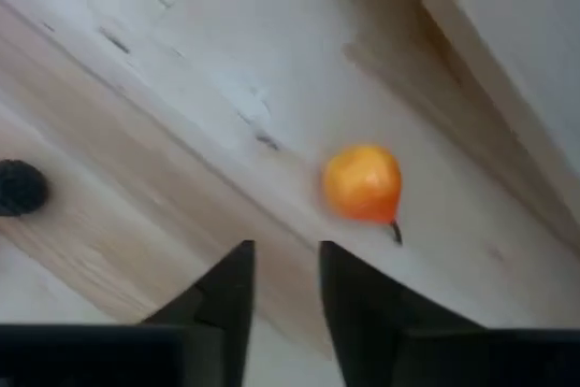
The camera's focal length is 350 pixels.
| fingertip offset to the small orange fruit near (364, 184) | right: 3.0 cm / up: 1.4 cm / forward: 2.7 cm |
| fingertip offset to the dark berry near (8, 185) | left: 10.3 cm / up: 1.3 cm / forward: 2.7 cm |
